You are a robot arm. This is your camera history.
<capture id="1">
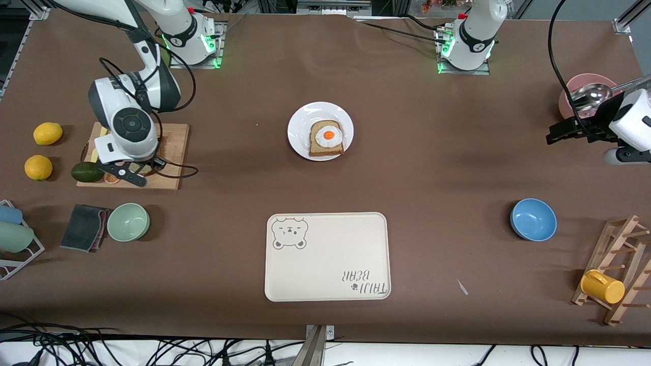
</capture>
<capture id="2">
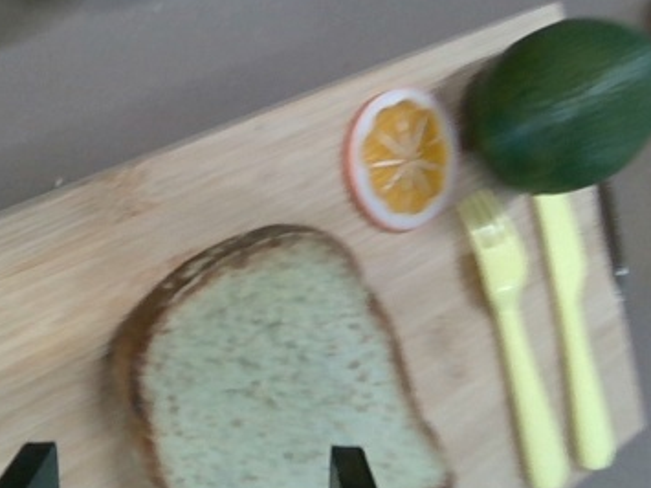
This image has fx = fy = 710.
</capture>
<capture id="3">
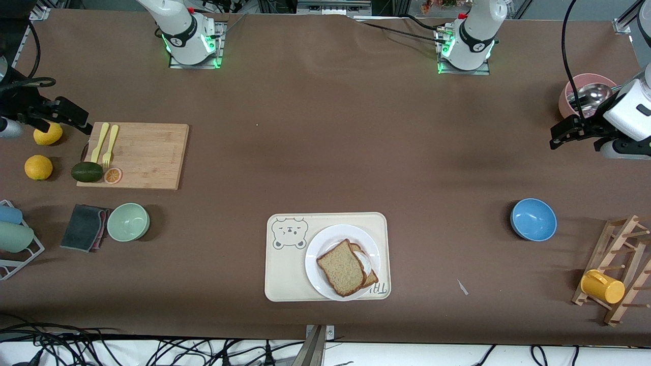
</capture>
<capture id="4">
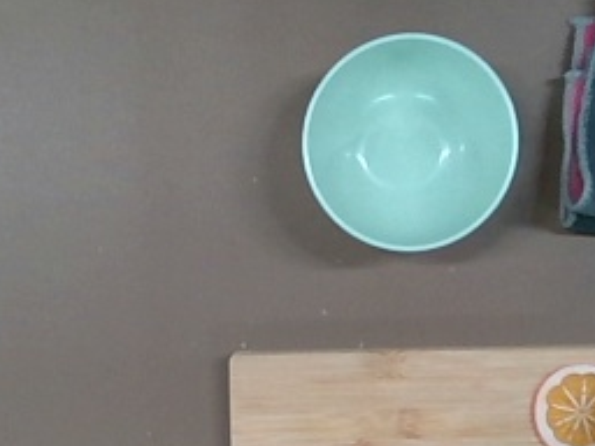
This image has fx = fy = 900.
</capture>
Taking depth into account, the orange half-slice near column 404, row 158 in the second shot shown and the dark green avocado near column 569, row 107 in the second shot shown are 65 millimetres apart.
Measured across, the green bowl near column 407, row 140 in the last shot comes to 121 millimetres.
